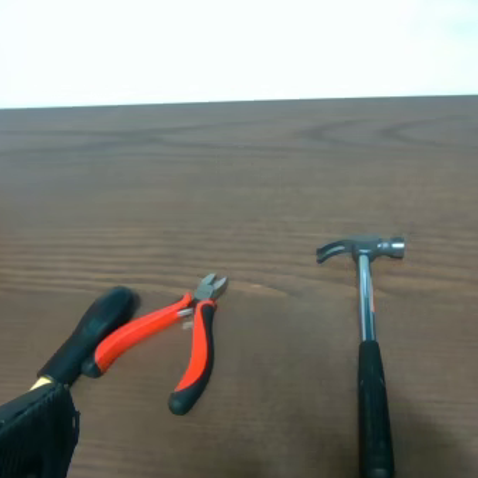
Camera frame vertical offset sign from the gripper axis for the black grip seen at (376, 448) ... down
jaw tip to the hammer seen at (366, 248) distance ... 25.9 centimetres
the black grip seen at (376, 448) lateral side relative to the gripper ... right
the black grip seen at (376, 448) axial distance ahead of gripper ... 9.2 centimetres
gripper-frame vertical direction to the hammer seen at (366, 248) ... down
